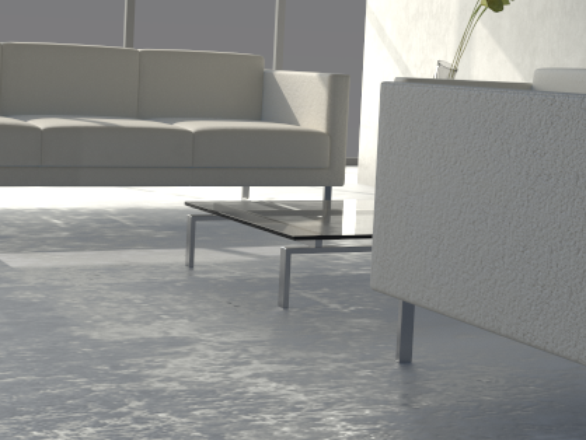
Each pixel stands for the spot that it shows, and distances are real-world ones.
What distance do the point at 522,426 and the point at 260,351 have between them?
2.23 feet

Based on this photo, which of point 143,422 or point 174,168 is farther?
point 174,168

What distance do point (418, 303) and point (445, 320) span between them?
0.69 meters

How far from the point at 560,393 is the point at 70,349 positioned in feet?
3.30

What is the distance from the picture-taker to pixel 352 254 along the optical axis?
4.15 metres

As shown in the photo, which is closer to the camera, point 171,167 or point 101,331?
point 101,331

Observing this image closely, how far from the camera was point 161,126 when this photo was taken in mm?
4524

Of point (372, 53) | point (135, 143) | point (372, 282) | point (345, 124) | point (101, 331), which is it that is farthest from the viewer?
point (372, 53)

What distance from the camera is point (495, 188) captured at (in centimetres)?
222

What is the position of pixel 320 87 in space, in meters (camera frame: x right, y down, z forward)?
(0.11, -0.52, 4.87)

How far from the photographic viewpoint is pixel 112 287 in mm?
3348

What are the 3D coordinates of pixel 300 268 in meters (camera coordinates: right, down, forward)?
(0.02, 0.15, 3.81)

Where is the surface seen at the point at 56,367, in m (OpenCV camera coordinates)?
(-0.47, 0.29, 2.48)

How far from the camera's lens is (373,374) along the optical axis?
8.36ft

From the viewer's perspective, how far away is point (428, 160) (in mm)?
2417

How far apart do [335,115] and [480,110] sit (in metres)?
2.58

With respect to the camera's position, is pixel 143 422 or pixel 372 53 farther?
pixel 372 53

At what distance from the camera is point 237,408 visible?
2.26 m

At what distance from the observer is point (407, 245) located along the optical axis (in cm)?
249

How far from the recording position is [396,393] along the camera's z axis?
241 centimetres

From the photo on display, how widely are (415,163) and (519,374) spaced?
51 cm

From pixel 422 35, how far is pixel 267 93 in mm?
1145

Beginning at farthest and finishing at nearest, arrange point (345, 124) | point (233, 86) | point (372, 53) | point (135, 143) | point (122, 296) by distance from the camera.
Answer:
point (372, 53), point (233, 86), point (345, 124), point (135, 143), point (122, 296)
